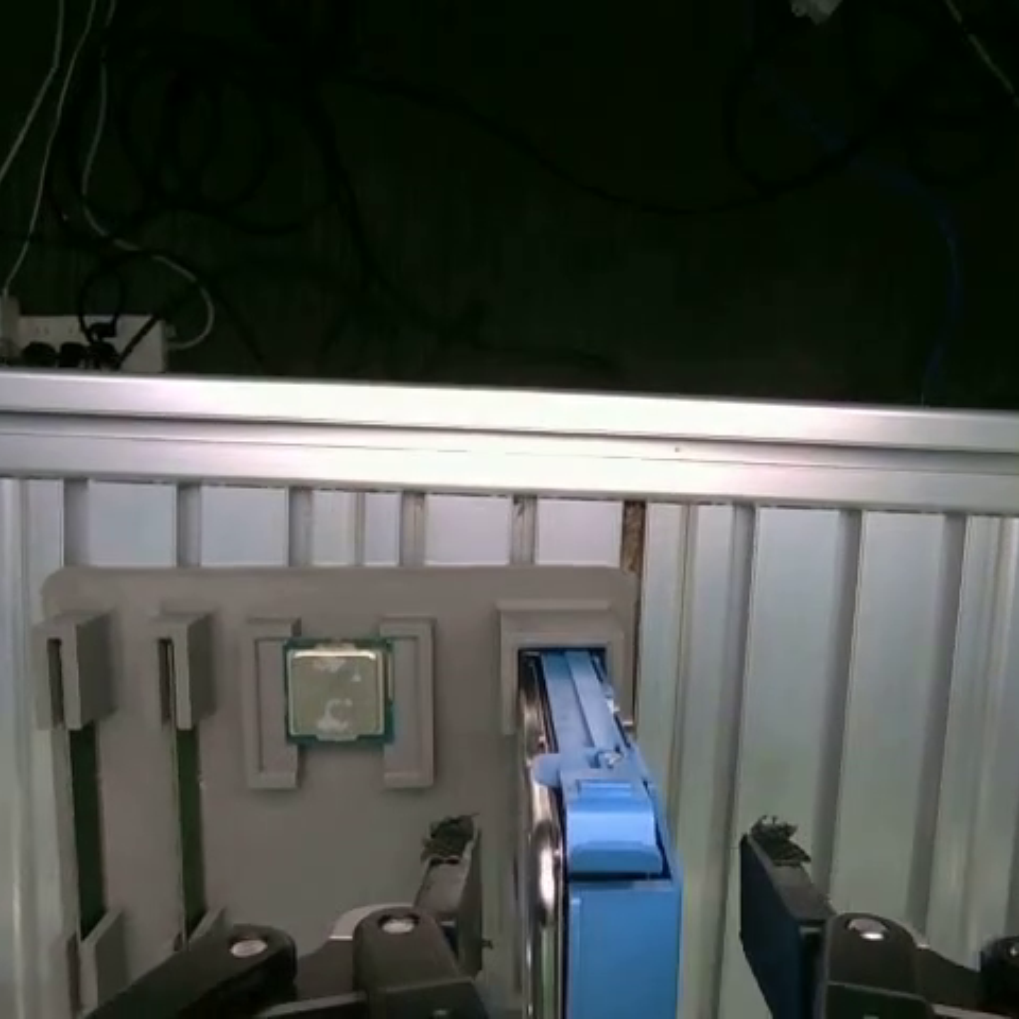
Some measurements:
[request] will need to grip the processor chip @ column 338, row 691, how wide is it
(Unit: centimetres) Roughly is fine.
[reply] About 3 centimetres.
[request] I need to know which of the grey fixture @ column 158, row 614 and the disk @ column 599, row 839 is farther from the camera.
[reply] The grey fixture is further away.
